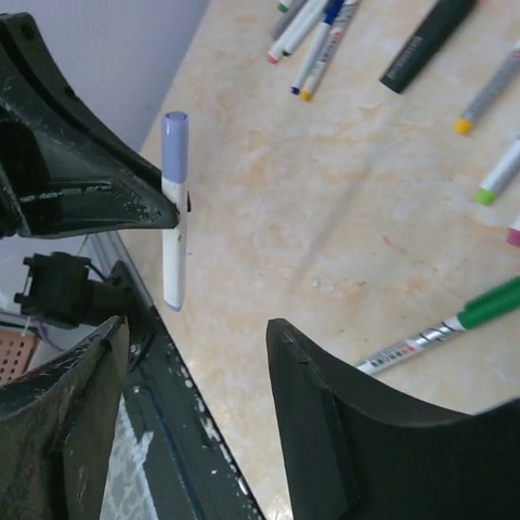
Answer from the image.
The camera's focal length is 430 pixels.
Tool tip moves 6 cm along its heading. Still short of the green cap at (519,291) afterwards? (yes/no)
No.
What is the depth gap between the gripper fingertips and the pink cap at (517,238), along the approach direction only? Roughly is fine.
8 cm.
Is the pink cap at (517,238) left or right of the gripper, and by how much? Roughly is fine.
17 cm to the right.
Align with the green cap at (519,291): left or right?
Right.
